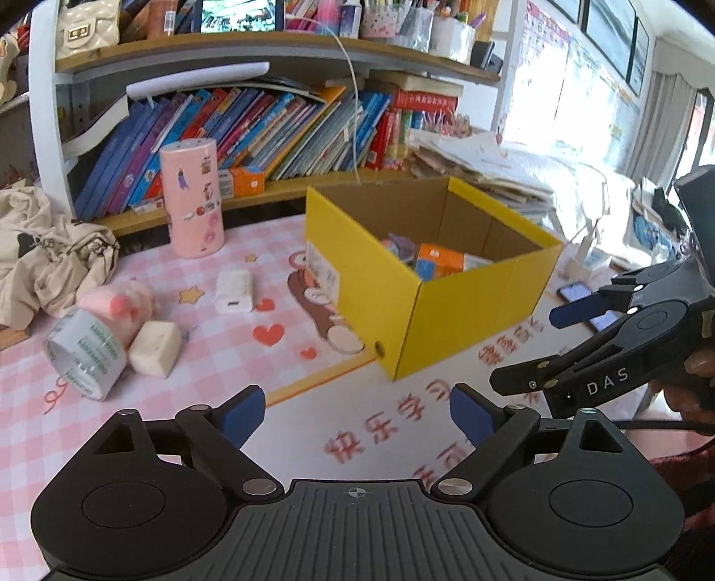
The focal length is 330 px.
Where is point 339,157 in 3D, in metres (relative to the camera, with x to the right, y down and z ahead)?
(-0.042, -0.327, 0.667)

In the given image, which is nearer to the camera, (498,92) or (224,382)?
(224,382)

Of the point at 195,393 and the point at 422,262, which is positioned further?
the point at 422,262

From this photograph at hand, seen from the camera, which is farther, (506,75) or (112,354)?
(506,75)

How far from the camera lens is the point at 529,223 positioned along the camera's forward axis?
0.383 meters

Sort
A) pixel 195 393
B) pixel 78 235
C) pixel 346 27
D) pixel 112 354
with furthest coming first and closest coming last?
1. pixel 346 27
2. pixel 78 235
3. pixel 195 393
4. pixel 112 354

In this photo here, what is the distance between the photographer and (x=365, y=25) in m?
0.477

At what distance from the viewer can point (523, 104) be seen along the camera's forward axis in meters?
1.149

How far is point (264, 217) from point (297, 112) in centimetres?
21.9

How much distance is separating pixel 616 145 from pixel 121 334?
126.06 inches

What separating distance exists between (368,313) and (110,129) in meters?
0.476

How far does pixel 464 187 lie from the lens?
46.3cm

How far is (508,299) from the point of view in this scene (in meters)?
0.344

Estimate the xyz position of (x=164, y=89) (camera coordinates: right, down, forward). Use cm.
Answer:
(-28.0, -31.5, 34.1)

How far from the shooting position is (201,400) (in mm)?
276

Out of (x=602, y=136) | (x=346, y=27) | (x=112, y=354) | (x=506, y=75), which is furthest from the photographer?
(x=602, y=136)

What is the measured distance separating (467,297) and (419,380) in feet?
0.315

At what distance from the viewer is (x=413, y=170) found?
71.7 centimetres

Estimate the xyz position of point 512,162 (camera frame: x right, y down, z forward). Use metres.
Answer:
(0.396, -0.379, 0.740)

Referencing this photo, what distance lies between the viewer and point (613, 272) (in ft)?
1.951

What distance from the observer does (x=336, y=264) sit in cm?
36.2

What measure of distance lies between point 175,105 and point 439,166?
1.638 ft

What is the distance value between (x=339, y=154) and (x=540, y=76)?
1.214 meters
